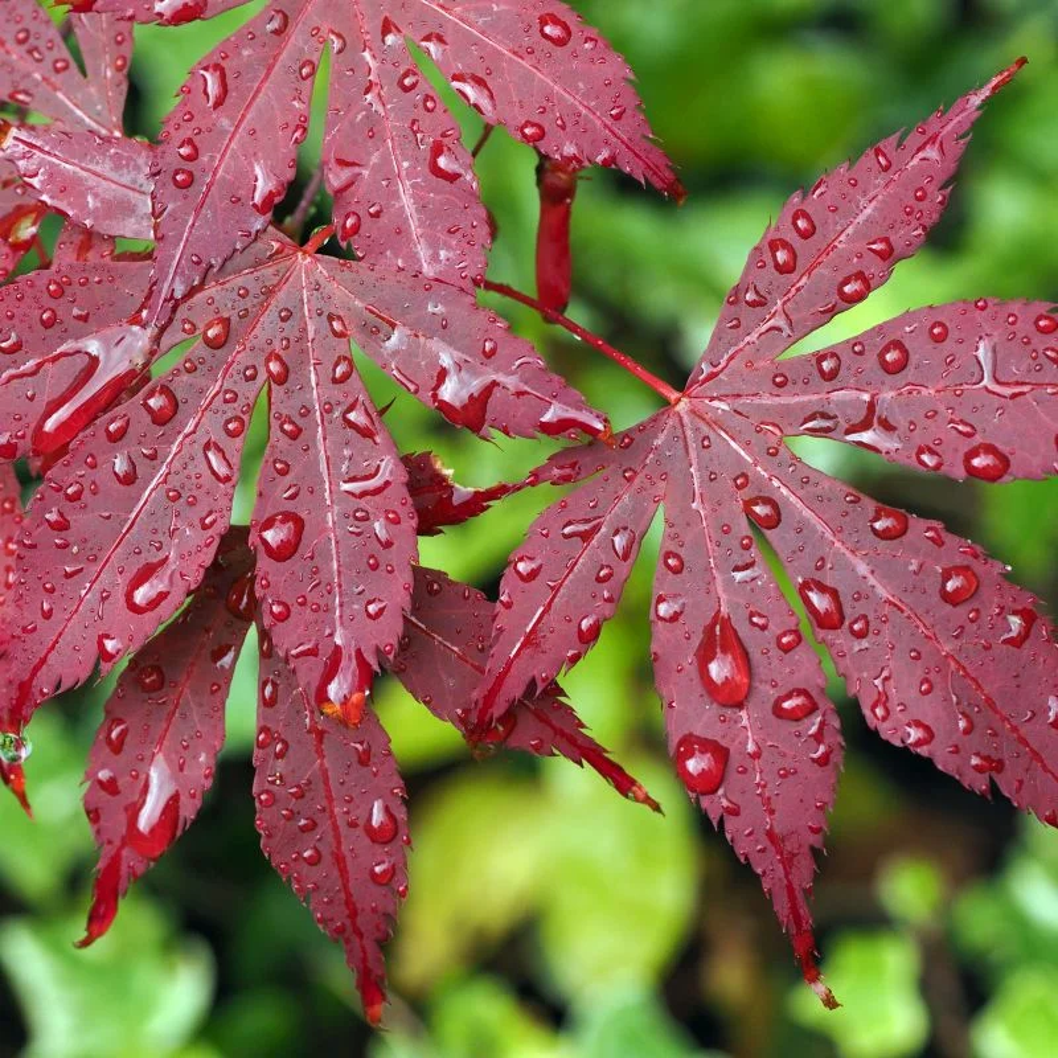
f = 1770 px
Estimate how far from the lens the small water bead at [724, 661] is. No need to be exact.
around 12 centimeters
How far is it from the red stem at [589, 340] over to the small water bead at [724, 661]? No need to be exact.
around 3 centimeters
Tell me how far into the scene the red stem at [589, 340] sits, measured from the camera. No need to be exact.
around 13 centimeters
